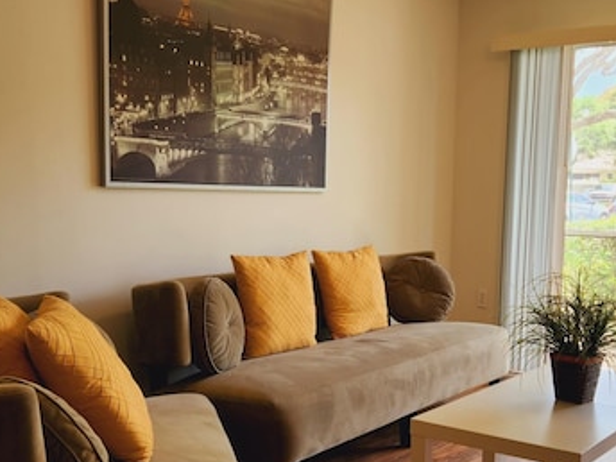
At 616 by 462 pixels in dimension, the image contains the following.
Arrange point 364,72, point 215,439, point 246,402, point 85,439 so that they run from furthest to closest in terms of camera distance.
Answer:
1. point 364,72
2. point 246,402
3. point 215,439
4. point 85,439

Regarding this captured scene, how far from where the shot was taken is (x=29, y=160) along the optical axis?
3.10 m

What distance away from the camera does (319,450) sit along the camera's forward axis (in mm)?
2964

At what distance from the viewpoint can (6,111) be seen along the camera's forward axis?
302 cm

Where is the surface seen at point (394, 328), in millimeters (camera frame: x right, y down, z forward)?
(430, 483, 4055)

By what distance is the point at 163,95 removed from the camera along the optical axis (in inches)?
138

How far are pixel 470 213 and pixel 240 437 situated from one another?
288cm

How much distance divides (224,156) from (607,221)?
2.48 m

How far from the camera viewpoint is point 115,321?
3409 mm

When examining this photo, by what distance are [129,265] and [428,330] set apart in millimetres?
1460

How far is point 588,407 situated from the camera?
8.66ft

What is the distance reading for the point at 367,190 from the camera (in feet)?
15.5

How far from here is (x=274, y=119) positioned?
13.2 feet

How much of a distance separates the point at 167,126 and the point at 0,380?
1996mm

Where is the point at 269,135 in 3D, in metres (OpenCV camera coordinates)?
(-0.18, -0.45, 4.02)

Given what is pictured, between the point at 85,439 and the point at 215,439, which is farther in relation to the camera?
the point at 215,439

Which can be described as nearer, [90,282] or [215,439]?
[215,439]

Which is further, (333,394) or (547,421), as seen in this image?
(333,394)

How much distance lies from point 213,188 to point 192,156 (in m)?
0.20

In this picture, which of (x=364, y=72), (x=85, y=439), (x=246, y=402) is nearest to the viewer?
(x=85, y=439)

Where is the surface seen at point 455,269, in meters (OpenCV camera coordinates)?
(0.98, 0.25, 5.41)

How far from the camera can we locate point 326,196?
14.5ft

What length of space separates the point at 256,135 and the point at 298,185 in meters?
0.38
